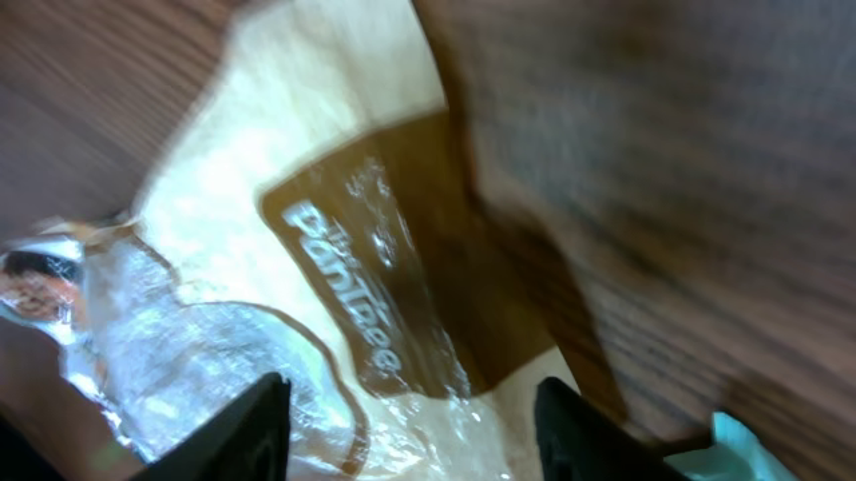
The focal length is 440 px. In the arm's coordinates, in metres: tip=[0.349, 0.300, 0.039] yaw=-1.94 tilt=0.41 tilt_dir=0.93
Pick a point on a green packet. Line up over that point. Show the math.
Green packet: at (736, 460)
Going straight down, the gripper lands at: (466, 332)
Gap right in the image ≈ 0.073 m
Gap up in the image ≈ -0.028 m
Image right, in the arm's axes = (cos(yaw), sin(yaw)) = (cos(-1.94), sin(-1.94)) = (-0.361, -0.933)
Image up, in the arm's axes = (-sin(yaw), cos(yaw)) = (0.933, -0.361)
Move = gap right * image right + gap up * image up = 0.073 * (-0.361, -0.933) + (-0.028) * (0.933, -0.361) = (-0.052, -0.058) m
New position = tip + move = (0.349, 0.300) + (-0.052, -0.058) = (0.297, 0.242) m
Distance to move = sqrt((-0.052)^2 + (-0.058)^2) = 0.078 m
Lined up already (within 0.02 m)? 0.078 >= 0.02, so no
